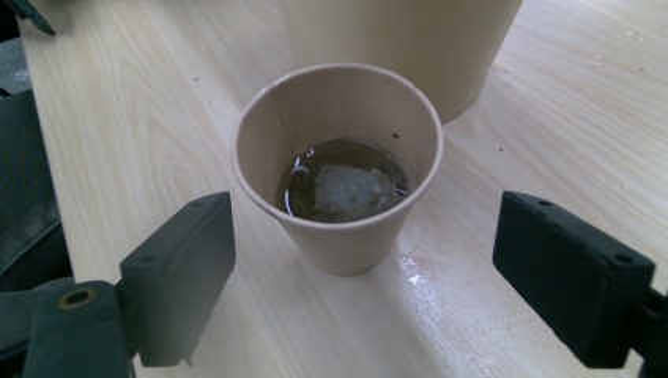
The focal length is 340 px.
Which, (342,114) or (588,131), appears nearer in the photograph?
(342,114)

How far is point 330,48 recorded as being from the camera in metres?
0.182

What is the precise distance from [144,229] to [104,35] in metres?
0.219

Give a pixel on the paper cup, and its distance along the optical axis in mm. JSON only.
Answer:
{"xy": [339, 169], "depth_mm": 159}

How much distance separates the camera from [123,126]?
0.807ft

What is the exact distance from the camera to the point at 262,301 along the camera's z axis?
0.569ft

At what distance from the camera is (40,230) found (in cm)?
35.0

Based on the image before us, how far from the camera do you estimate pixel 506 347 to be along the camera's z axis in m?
0.153

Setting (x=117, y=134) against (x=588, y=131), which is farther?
(x=117, y=134)

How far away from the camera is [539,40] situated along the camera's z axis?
0.256 meters

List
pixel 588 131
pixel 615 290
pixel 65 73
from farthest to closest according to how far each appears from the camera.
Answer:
1. pixel 65 73
2. pixel 588 131
3. pixel 615 290

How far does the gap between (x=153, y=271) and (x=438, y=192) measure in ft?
0.540

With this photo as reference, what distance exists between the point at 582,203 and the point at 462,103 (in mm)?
88

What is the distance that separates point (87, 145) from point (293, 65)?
15.9cm

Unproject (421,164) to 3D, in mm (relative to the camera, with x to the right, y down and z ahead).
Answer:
(35, -9, 136)

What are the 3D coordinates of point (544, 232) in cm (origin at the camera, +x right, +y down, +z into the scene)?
(4.9, 1.0, 7.8)

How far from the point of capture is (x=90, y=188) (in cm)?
22.0

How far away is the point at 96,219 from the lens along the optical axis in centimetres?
20.7
